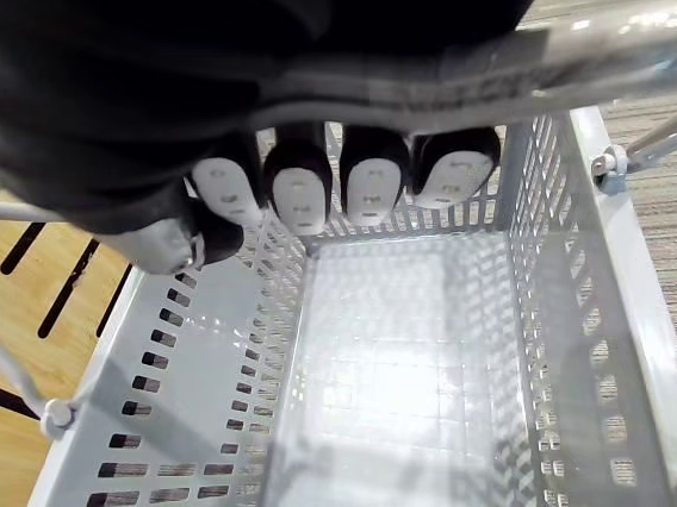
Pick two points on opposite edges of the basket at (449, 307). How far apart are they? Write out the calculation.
Actual size: about 23.9 cm
Opposite edges: (116, 307), (665, 307)
Size in the image = 665 - 116 = 549 px
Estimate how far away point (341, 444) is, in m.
0.30
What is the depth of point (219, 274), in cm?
27.2
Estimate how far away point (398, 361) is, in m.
0.32
